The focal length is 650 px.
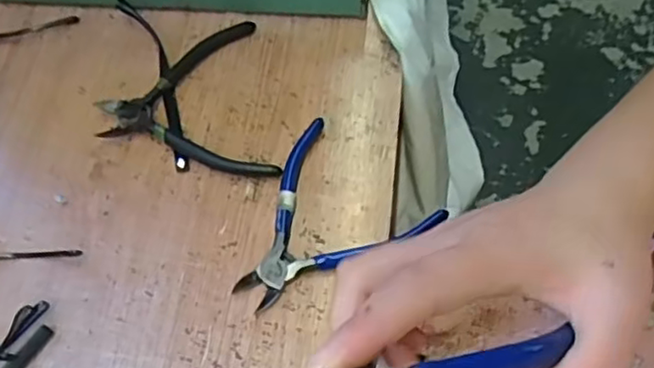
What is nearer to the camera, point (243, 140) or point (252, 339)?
point (252, 339)

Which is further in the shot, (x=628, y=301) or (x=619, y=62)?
(x=619, y=62)

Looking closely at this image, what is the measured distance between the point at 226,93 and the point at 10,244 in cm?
16.4

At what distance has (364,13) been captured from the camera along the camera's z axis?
1.498 feet

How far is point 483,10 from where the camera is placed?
4.807 ft

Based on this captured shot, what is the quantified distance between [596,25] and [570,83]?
0.588 feet

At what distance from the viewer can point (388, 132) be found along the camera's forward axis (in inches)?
16.46

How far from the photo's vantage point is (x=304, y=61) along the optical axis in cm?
44.8

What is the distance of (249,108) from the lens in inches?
16.97

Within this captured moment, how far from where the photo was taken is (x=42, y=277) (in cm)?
37.5

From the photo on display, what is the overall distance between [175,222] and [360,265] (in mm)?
192

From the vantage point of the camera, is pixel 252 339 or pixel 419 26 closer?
pixel 252 339

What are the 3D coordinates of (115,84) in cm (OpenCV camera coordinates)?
(-14.4, -6.8, 44.4)

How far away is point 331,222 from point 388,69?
120 millimetres

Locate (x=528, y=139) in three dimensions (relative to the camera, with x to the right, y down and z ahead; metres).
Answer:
(0.391, -0.086, 1.288)

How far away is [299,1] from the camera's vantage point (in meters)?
0.454

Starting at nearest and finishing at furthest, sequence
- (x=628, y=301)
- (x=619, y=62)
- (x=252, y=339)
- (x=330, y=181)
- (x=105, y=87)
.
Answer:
1. (x=628, y=301)
2. (x=252, y=339)
3. (x=330, y=181)
4. (x=105, y=87)
5. (x=619, y=62)

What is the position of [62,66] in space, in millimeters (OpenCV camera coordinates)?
(-184, -82, 452)

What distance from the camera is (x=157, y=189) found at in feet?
1.321

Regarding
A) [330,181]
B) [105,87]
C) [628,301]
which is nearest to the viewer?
[628,301]

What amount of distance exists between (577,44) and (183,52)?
1166mm

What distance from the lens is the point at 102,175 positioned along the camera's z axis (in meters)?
0.409

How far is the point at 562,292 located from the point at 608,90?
49.29 inches
